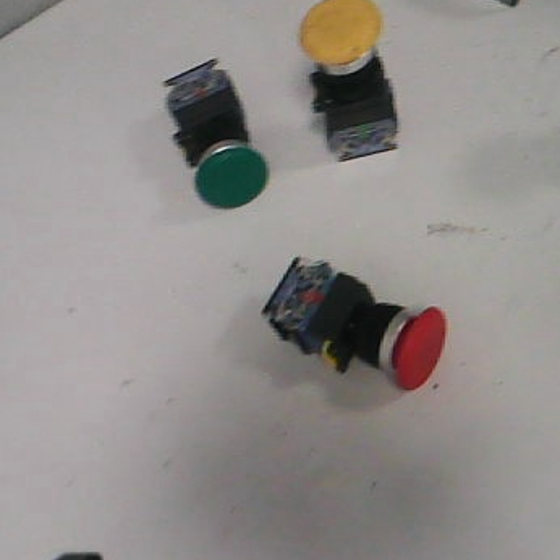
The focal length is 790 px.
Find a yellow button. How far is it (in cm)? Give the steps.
Position in the image: (342, 23)
Endpoints: (301, 29), (381, 29)
Apparent size = 381 - 301 = 80 px
True size ≈ 3.9 cm
Distance from the camera = focal length × true size / apparent size = 790 × 3.9 / 80 = 38.5 cm
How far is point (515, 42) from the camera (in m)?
0.437
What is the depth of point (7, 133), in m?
0.473
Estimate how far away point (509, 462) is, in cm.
34.5
